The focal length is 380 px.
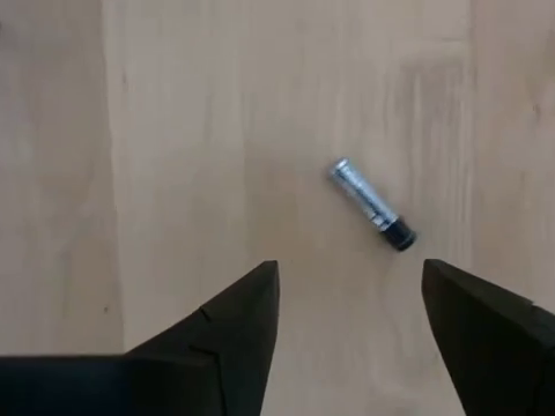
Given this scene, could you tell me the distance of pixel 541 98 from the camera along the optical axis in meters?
0.145

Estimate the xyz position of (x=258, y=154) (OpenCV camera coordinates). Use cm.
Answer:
(-0.6, -2.0, 13.8)

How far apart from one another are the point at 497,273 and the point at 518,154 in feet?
0.165

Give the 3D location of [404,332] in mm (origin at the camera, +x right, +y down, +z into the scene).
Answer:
(51, 50, 146)

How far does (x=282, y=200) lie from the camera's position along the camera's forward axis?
13.9 centimetres

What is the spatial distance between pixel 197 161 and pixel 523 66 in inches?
5.34

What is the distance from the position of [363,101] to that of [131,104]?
8.3cm

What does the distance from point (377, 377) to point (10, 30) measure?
0.179m

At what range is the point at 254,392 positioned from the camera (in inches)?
3.23

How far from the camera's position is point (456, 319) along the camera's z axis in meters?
0.078

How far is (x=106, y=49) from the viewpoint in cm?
13.3

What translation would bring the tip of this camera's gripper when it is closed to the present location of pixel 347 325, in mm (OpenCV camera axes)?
(6, 27, 36)

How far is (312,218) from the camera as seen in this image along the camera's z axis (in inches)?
5.53

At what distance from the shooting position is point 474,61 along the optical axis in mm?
142

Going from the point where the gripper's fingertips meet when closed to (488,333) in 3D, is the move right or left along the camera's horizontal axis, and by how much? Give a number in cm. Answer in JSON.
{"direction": "right", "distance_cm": 1.8}

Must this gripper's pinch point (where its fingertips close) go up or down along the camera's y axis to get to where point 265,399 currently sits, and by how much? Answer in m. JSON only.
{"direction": "down", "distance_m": 0.054}

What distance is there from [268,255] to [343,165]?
1.73 inches

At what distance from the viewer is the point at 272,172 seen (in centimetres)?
13.9

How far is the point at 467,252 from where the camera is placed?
14.6cm

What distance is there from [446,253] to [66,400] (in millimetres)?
139

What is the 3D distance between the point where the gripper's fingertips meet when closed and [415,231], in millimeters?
50

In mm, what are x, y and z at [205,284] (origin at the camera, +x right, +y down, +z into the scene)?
(-26, 28, 139)
